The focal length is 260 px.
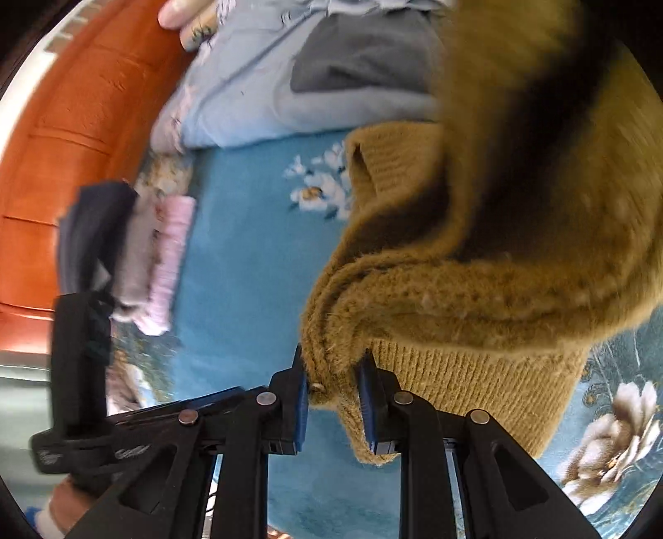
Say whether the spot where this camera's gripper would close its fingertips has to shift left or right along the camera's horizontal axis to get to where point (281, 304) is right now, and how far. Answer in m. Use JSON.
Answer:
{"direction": "left", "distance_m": 0.053}

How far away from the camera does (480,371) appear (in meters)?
0.131

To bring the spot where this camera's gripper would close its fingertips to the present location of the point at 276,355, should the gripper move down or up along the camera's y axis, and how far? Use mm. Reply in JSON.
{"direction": "down", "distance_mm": 48}

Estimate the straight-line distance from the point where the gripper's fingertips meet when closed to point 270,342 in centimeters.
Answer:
17.8

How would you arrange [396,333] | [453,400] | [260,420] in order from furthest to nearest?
[453,400] > [396,333] > [260,420]

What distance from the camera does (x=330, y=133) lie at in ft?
0.889

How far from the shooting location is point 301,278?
273 millimetres

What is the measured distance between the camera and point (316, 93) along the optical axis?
22.9 centimetres

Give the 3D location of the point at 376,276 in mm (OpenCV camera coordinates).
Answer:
(19, -3, 98)

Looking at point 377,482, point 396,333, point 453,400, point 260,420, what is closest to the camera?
point 260,420

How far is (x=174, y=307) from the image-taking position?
1.337 ft

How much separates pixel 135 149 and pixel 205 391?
2.594ft

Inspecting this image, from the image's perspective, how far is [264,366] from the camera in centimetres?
29.4

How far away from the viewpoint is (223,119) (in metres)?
0.304

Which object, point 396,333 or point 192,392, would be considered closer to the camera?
point 396,333

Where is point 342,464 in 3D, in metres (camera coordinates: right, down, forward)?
(0.016, 0.196, 0.226)

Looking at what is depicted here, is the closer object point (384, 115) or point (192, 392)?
point (384, 115)

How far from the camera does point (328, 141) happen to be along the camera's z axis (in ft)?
0.892

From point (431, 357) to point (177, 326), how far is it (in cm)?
42.4

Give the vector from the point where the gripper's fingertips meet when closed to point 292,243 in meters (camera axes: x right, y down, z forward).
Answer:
(-0.041, -0.082, 0.156)

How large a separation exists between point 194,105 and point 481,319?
1.657 feet

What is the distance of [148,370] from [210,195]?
0.422 m

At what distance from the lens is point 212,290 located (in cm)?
35.1

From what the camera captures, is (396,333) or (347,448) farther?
(347,448)

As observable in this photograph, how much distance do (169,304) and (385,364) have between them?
0.398 metres

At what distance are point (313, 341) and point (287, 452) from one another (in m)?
0.050

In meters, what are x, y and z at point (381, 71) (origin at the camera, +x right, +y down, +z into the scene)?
(0.052, -0.206, 0.181)
